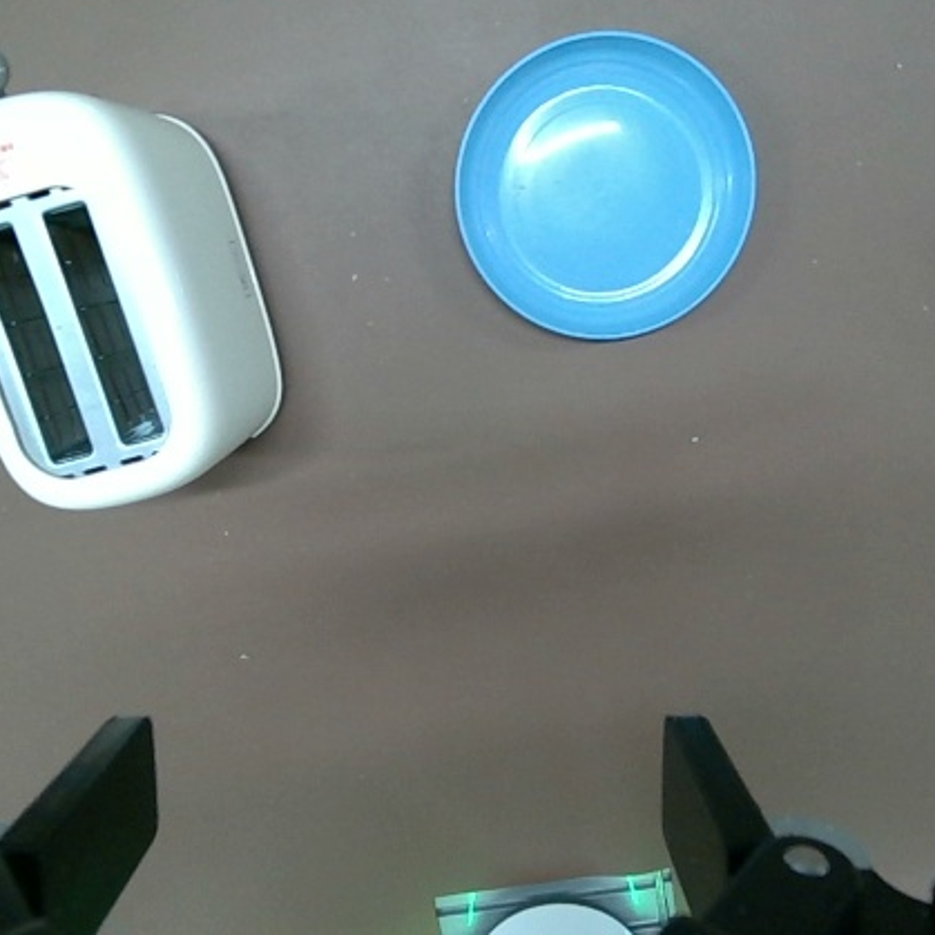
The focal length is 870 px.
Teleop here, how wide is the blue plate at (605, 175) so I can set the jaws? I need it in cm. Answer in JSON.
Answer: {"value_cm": 20}
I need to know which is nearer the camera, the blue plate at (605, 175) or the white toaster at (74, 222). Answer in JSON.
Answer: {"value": "white toaster"}
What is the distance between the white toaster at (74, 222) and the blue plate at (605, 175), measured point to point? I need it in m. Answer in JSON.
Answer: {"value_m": 0.33}
